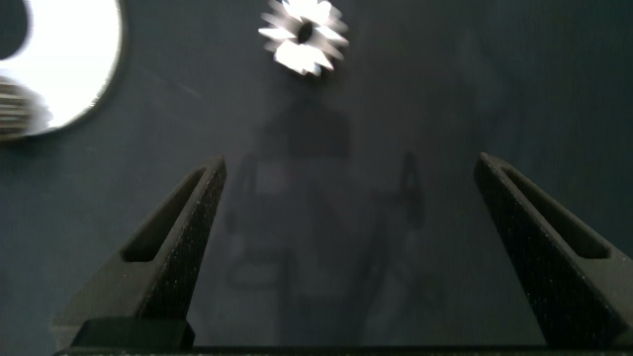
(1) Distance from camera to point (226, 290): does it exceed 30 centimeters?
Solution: Nope.
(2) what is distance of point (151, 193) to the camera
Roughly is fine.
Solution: About 21 centimeters.
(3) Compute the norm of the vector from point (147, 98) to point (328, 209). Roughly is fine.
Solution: About 14 centimeters.
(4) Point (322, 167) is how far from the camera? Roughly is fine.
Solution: About 22 centimeters.
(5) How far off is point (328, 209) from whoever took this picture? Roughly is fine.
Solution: About 22 centimeters.
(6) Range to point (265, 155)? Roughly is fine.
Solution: About 21 centimeters.
